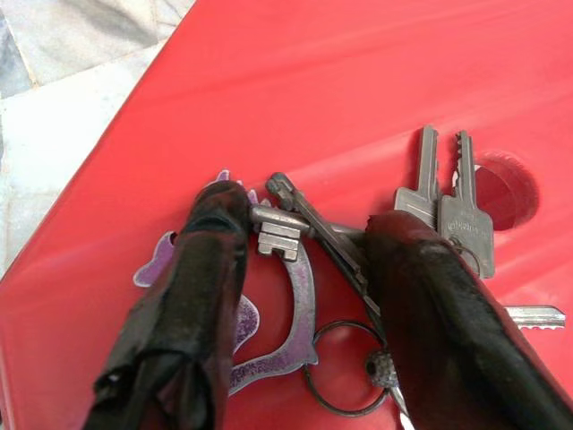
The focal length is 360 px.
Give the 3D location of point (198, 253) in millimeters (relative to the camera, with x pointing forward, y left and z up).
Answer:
(68, 17, -7)

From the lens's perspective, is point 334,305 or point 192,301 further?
point 334,305

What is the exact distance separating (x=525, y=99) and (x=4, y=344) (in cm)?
18.5

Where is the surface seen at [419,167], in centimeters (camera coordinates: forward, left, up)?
(12.2, -4.5, 1.6)

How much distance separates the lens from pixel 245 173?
11.7 centimetres

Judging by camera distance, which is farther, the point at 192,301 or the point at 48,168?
the point at 48,168

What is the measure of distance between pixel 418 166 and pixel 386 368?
0.069m

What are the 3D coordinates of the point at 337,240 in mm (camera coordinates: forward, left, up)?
(95, -13, -7)

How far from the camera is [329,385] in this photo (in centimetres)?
9.4

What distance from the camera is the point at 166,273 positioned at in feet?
0.213

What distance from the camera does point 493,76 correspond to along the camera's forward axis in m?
0.144

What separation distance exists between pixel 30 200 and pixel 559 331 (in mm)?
641

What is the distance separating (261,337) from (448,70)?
0.122m

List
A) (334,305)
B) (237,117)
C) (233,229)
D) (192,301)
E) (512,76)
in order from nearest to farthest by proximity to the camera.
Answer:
1. (192,301)
2. (233,229)
3. (334,305)
4. (237,117)
5. (512,76)

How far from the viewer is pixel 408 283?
65 millimetres

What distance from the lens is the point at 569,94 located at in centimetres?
14.6

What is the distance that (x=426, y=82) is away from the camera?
13.8cm

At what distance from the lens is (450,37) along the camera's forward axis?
148 millimetres

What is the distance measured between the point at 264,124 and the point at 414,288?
80 mm

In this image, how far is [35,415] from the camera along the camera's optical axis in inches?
3.30

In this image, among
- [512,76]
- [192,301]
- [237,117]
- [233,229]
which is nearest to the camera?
[192,301]

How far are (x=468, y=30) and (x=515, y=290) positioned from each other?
0.110 metres

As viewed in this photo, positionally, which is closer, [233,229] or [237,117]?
[233,229]
